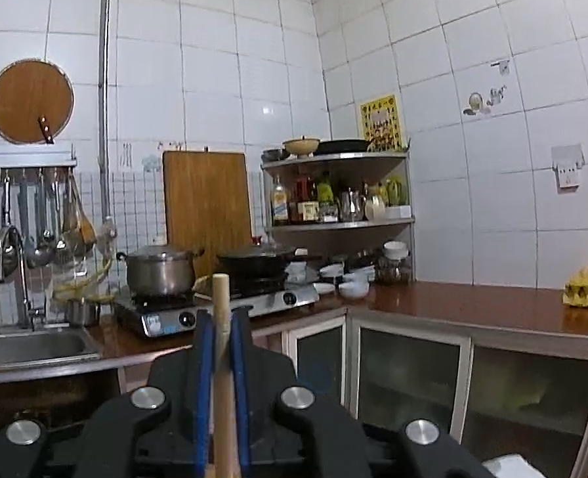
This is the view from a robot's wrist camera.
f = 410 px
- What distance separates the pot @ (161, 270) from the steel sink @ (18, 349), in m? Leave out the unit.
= 0.55
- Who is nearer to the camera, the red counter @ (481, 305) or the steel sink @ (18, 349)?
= steel sink
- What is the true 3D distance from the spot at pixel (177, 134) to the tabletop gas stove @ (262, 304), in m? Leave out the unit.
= 0.88
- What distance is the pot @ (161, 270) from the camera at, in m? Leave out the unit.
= 1.30
